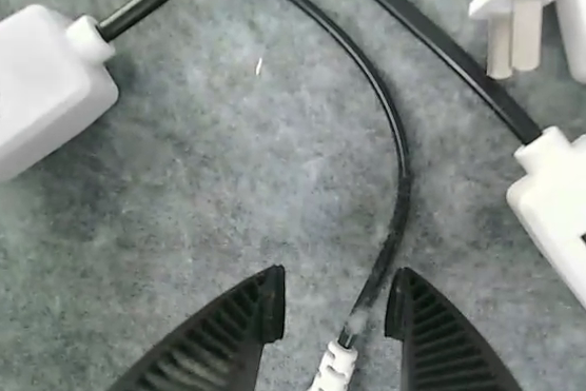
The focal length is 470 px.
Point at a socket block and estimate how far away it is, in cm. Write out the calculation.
Location: (31, 93)
Endpoints: (48, 8), (48, 154)
Size in pixels = 154 - 8 = 146 px
Actual size ≈ 3.9 cm
Depth = focal length * actual size / size in pixels = 470 * 3.9 / 146 = 12.6 cm
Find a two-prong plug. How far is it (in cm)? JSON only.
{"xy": [510, 13], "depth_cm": 10.7}
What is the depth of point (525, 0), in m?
0.103
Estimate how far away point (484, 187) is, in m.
0.129
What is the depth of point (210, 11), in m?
0.131
